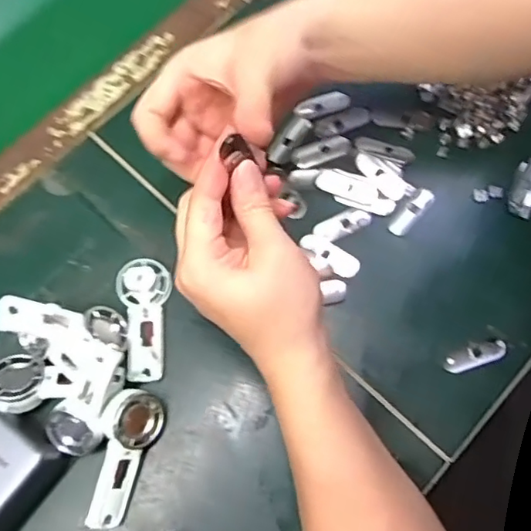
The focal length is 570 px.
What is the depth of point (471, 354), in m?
0.436
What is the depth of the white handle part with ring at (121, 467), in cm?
40.5
